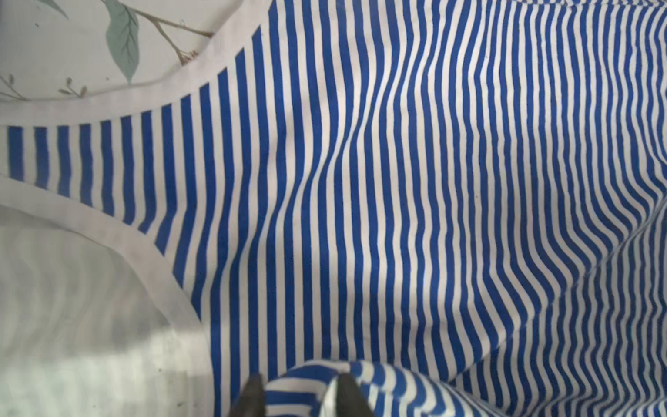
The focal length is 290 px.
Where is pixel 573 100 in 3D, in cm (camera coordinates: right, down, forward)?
(15.3, -6.4, 20.4)

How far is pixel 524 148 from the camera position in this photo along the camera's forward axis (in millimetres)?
191

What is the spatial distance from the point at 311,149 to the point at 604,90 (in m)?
0.202

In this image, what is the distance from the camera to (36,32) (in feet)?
0.425

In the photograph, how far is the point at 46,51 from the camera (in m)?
0.130

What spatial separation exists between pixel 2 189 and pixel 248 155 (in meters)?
0.109

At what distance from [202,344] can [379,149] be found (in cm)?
13.2

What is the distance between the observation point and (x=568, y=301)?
0.186 m

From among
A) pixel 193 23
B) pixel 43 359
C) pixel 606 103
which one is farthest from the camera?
pixel 606 103

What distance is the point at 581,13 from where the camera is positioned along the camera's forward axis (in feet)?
0.691

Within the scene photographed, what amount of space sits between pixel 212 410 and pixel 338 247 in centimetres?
9.7

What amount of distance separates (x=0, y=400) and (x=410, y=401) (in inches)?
6.99

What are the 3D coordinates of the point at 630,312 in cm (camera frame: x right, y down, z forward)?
(18.7, 6.2, 19.7)

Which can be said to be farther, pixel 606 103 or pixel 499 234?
pixel 606 103

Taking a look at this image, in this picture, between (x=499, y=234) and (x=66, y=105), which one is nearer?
(x=66, y=105)

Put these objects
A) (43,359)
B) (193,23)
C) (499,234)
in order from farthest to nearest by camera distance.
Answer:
(499,234), (193,23), (43,359)

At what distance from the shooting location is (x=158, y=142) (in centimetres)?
13.8

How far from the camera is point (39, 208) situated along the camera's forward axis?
123mm

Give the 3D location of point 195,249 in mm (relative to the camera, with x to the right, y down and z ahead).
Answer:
(-68, 19, 137)

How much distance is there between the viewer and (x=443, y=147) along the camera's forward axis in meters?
0.178

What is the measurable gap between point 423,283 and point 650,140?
0.187m

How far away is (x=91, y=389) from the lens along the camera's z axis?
0.396ft
